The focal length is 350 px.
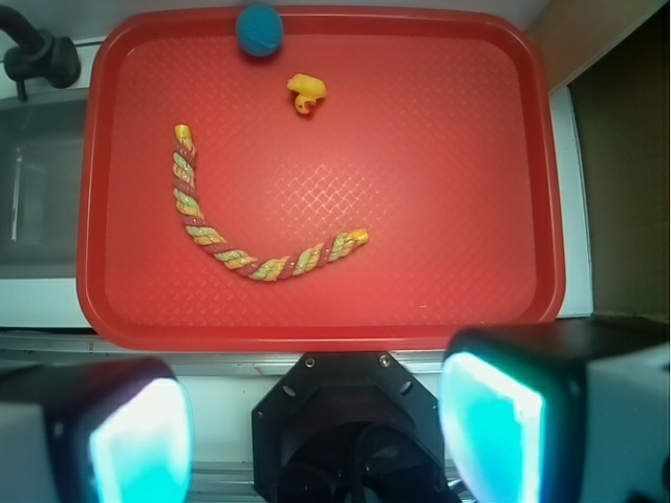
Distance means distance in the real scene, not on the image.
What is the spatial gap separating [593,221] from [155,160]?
0.409 metres

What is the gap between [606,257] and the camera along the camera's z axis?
295mm

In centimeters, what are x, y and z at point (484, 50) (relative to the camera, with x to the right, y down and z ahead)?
(15.7, -19.5, 31.2)

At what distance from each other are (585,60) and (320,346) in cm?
31.4

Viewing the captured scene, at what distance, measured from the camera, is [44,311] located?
0.320m

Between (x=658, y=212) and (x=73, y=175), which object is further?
(x=73, y=175)

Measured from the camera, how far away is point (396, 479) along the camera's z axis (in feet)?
0.662

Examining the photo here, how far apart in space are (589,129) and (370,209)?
8.50 inches

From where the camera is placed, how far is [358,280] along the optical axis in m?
0.302

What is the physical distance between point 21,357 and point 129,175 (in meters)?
0.214

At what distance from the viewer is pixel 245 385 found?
12.20 inches

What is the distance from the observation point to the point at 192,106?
31.2 centimetres

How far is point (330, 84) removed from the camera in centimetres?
31.2

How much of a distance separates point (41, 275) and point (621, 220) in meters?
0.537

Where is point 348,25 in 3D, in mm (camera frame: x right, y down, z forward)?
(28, -212, 307)

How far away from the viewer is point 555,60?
0.920 ft

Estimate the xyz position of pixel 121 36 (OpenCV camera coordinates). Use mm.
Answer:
(-188, -210, 308)

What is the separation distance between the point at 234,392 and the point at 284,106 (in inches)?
10.36

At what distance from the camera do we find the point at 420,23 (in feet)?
0.993
